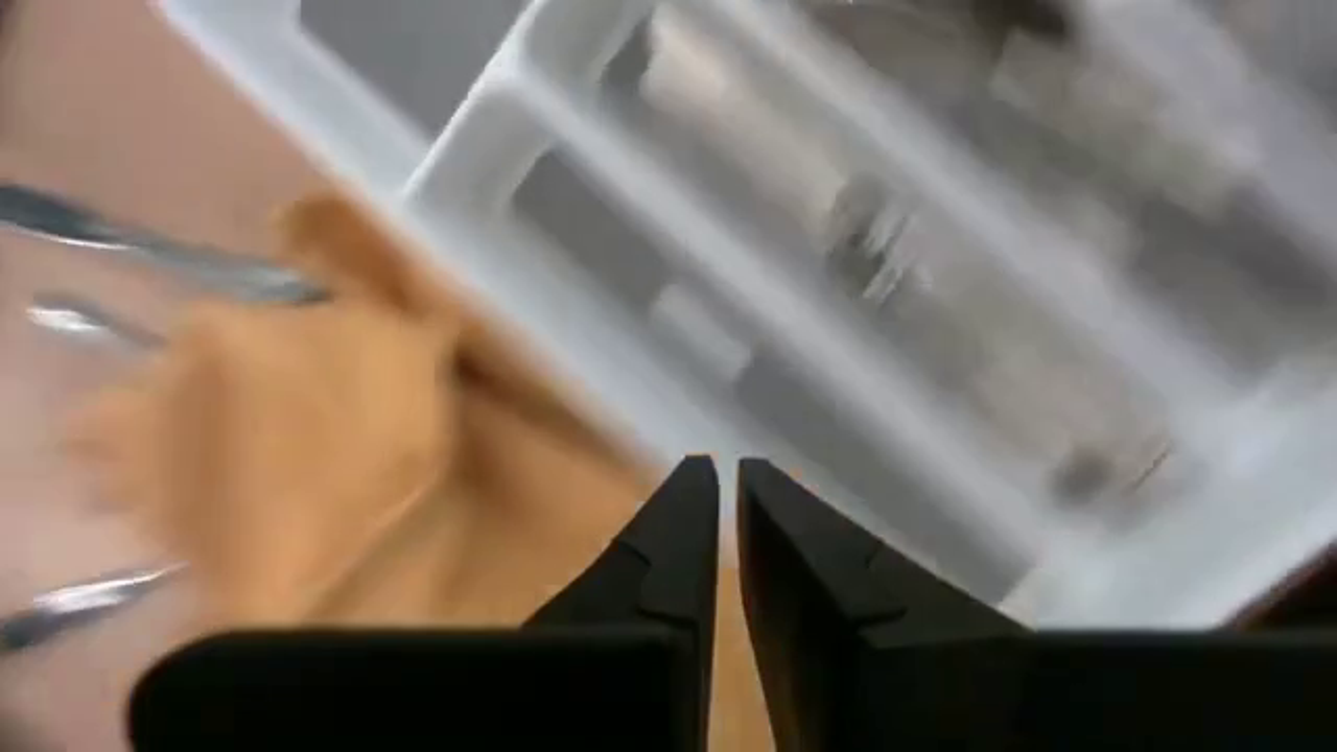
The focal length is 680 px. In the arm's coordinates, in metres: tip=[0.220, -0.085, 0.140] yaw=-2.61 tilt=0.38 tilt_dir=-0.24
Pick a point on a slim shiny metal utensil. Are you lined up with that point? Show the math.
Slim shiny metal utensil: pixel (253, 280)
Where the gripper would land: (803, 387)
Offset right in the picture ~ -0.235 m
Offset up in the picture ~ 0.040 m
Picture right, in the arm's axes = (cos(yaw), sin(yaw)) = (cos(-2.61), sin(-2.61)) = (-0.862, -0.507)
Picture up, in the arm's axes = (-sin(yaw), cos(yaw)) = (0.507, -0.862)
Move = offset right * picture right + offset up * picture up = -0.235 * (-0.862, -0.507) + 0.040 * (0.507, -0.862) = (0.223, 0.085) m
Goal = tip + move = (0.220, -0.085) + (0.223, 0.085) = (0.443, 0.000) m
Length of the move = sqrt(0.223**2 + 0.085**2) = 0.239 m
Lined up (within 0.02 m)? 0.239 >= 0.02, so no
